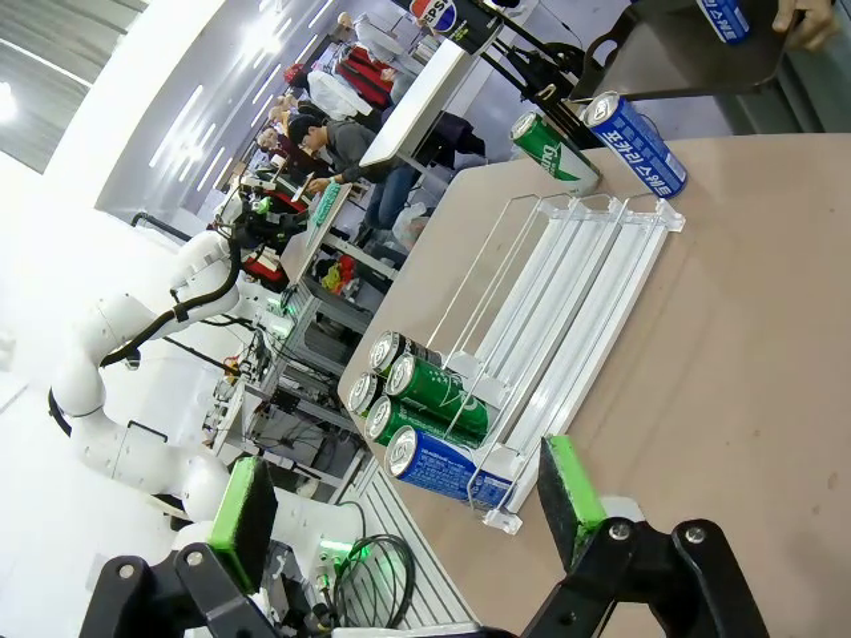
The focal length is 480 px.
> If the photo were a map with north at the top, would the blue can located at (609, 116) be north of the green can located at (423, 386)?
Yes.
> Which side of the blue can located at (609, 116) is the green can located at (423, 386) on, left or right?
Left.
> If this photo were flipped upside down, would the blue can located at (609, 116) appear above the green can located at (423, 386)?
No.
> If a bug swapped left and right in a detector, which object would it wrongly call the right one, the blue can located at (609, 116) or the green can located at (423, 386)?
The green can.
